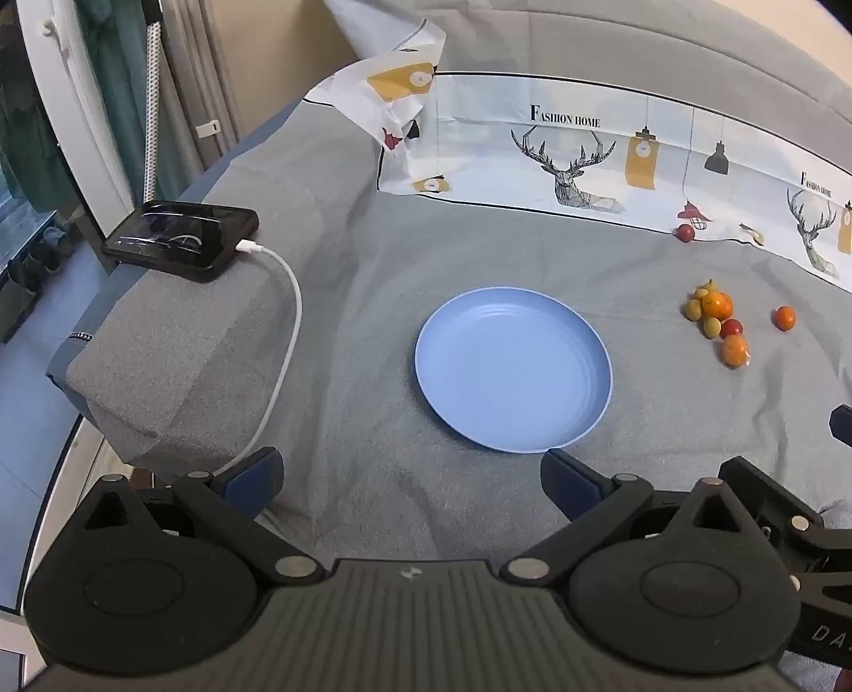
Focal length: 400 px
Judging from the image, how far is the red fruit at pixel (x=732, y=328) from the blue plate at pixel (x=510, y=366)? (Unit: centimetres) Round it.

roughly 32 centimetres

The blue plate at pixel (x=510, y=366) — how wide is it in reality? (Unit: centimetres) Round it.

roughly 20 centimetres

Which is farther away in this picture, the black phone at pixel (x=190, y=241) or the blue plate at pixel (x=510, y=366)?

the blue plate

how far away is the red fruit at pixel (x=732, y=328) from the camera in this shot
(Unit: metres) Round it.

roughly 0.39 metres

